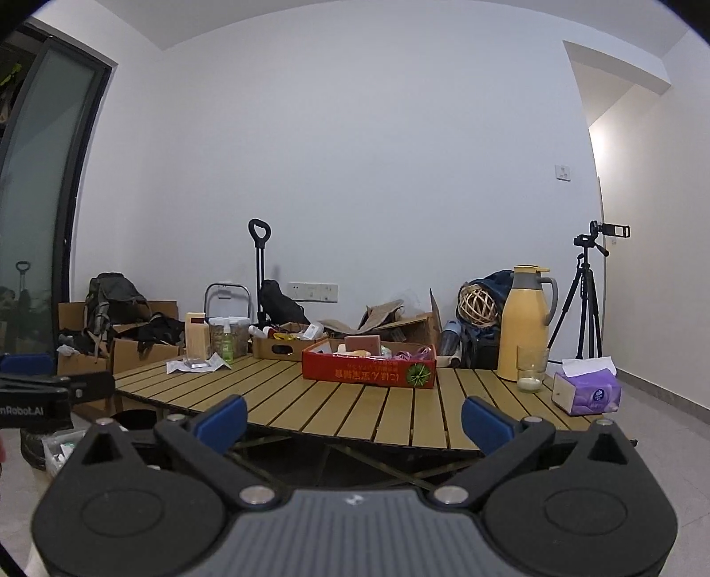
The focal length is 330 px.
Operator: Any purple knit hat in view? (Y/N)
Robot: N
